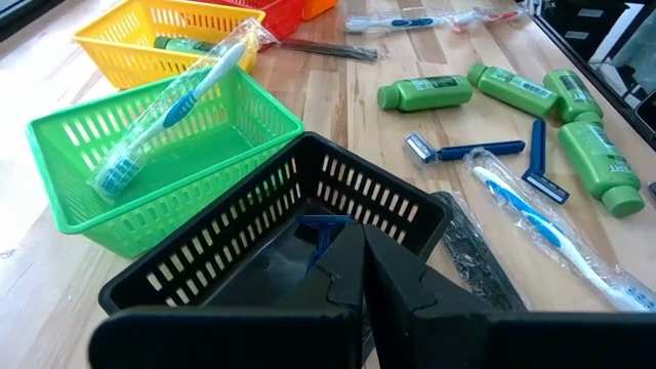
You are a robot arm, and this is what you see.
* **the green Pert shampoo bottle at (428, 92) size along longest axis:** 10.1 cm.
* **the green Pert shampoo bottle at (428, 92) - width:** 3.2 cm.
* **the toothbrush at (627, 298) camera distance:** 21.6 cm.
